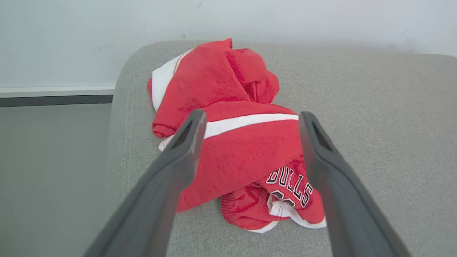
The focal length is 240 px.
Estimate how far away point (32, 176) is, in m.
0.527
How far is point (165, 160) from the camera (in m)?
0.078
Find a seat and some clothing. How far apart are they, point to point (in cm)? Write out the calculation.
Seat: at (405, 126), depth ≈ 43.3 cm
Clothing: at (236, 141), depth ≈ 21.4 cm
Gap in the image plane ≈ 29.9 cm
Depth gap = 43.3 - 21.4 = 21.9 cm
Total distance = √(gap in the image plane² + depth gap²) = √(29.9² + 21.9²) = 37.1 cm
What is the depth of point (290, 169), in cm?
23.1
